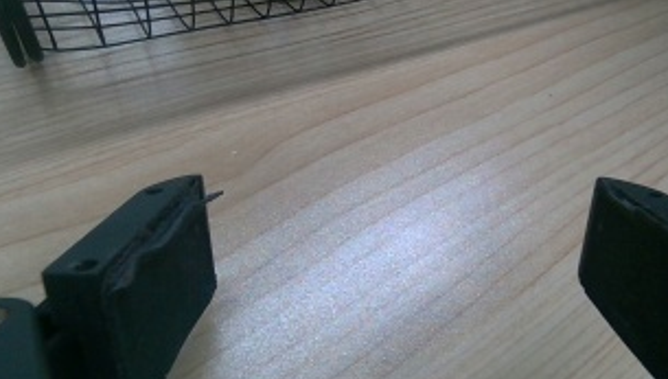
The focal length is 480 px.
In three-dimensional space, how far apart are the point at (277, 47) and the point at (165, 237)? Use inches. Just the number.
4
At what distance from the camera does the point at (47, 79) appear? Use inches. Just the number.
6
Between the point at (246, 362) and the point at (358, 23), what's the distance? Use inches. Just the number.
5
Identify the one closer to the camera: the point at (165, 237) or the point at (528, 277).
point at (165, 237)
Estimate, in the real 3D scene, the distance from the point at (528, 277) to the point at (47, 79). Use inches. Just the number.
6
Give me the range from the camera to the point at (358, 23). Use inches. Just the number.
7
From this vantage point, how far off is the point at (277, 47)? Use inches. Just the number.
7
